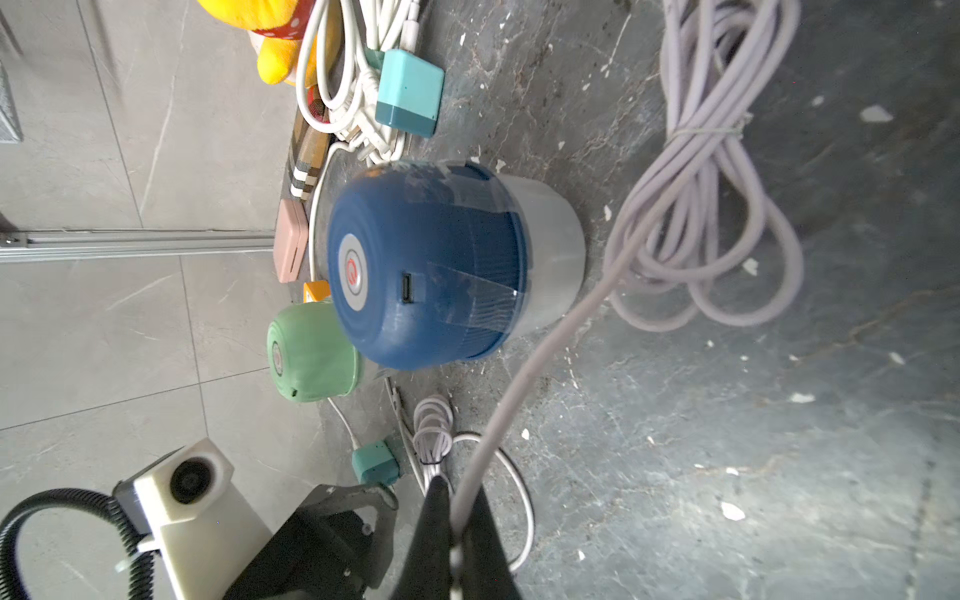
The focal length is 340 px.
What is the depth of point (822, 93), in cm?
11.0
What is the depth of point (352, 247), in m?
0.133
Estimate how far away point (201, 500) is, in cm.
17.9
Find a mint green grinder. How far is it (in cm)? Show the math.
Position in the image: (311, 353)
Endpoints: (304, 303), (325, 398)
Apparent span = √((325 - 304)² + (398 - 303)²) = 97 px
Physical span ≈ 7.9 cm
Distance = focal length × physical span / apparent span = 340 × 7.9 / 97 = 27.7 cm
